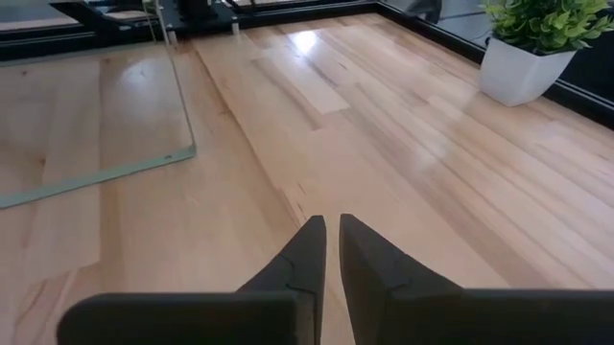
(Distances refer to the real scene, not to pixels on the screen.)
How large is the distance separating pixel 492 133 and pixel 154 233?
358 millimetres

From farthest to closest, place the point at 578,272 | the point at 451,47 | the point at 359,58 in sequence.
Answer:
1. the point at 451,47
2. the point at 359,58
3. the point at 578,272

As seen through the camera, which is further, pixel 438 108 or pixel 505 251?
pixel 438 108

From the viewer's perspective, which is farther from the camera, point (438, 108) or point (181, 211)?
point (438, 108)

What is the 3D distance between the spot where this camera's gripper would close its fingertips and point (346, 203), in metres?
0.160

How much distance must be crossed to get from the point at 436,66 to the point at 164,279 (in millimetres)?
465

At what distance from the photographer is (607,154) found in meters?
0.328

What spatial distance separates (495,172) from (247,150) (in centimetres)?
24.6

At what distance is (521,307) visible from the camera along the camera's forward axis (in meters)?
0.035

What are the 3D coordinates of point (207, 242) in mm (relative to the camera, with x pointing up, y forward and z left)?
(-51, 235, 73)

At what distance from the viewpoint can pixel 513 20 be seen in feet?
1.114

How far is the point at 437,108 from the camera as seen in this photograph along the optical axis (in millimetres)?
384

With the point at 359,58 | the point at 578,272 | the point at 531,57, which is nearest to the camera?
the point at 578,272

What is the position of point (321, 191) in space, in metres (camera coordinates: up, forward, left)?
(-0.014, 0.276, -0.015)

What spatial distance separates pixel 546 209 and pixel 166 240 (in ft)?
1.043

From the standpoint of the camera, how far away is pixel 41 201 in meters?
0.260

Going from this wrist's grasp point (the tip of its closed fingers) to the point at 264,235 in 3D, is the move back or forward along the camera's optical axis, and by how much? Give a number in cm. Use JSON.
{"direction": "forward", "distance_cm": 13.2}

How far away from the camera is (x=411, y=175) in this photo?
294 mm

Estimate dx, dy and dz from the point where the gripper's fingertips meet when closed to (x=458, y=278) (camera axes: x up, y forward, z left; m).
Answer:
(-0.054, 0.109, -0.098)

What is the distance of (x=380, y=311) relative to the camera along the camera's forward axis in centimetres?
6.8

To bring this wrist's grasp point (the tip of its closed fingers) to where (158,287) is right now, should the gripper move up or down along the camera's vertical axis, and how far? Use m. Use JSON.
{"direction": "down", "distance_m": 0.057}

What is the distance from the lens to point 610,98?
1.300ft

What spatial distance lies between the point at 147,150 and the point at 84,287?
145 mm

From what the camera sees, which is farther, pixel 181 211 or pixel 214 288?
pixel 181 211

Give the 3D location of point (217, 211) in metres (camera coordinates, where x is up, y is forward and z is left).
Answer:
(-0.029, 0.257, 0.072)

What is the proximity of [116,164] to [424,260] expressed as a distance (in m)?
0.286

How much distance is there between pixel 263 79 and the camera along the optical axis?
0.430 metres
